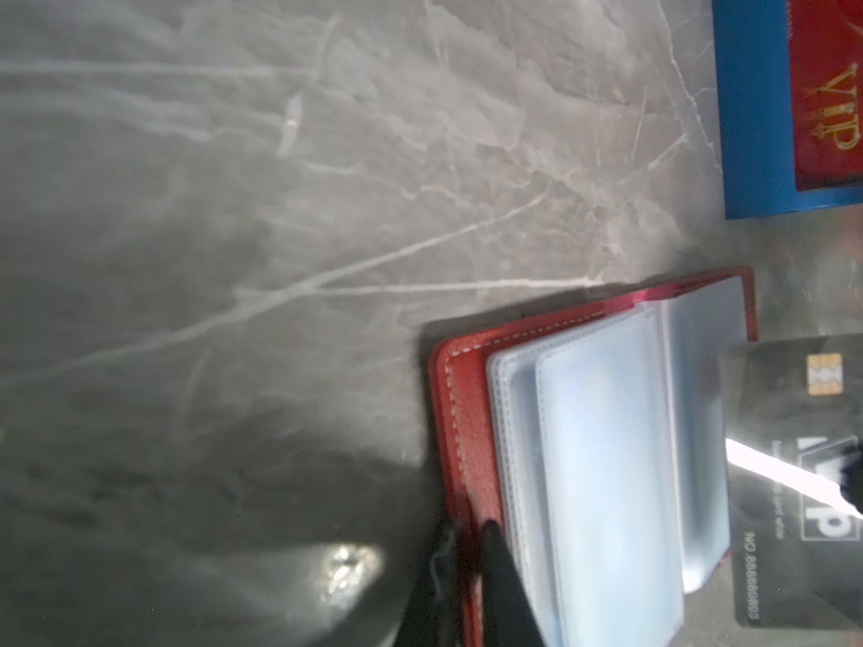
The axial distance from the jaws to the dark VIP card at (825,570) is 1.7 cm.
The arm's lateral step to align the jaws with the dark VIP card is 10.4 cm right.
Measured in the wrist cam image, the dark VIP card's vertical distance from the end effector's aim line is 3.7 cm down.
